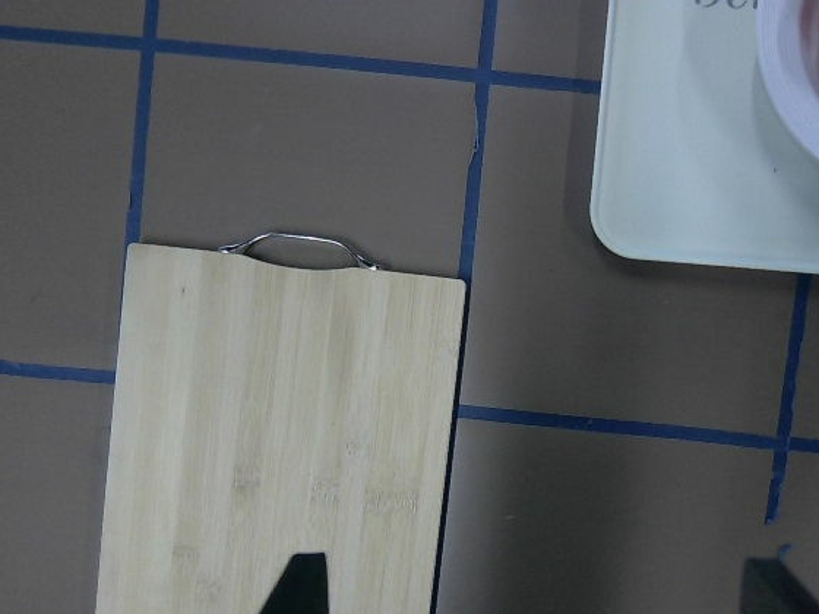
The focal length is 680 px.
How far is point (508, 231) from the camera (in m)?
0.481
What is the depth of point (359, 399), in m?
0.476
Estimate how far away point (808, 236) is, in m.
0.476
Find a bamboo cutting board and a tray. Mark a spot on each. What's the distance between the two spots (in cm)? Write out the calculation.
Bamboo cutting board: at (282, 408), depth ≈ 47.6 cm
Tray: at (702, 179), depth ≈ 47.5 cm
Difference across the image ≈ 33.5 cm
Depth difference = 47.6 - 47.5 = 0.1 cm
Total distance = √(difference across the image² + depth difference²) = √(33.5² + 0.1²) = 33.5 cm
